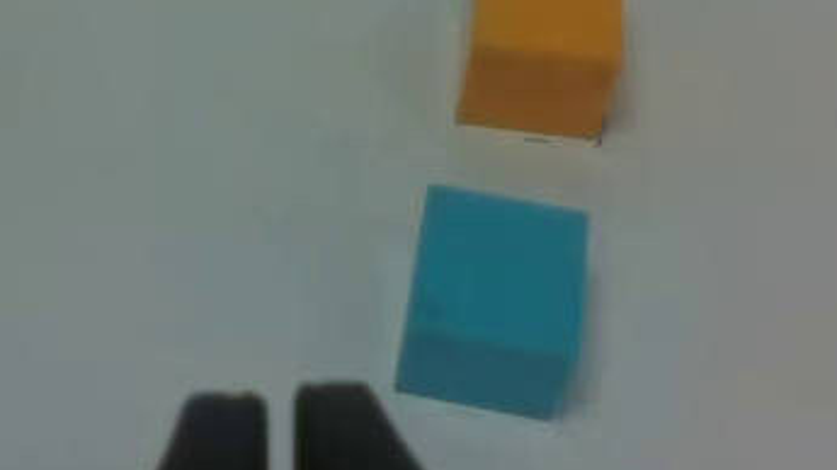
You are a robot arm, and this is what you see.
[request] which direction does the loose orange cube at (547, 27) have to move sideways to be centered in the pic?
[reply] Left.
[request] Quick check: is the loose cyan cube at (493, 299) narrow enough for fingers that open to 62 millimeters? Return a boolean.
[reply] True
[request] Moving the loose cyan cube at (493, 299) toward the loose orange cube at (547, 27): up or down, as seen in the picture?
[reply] Up.
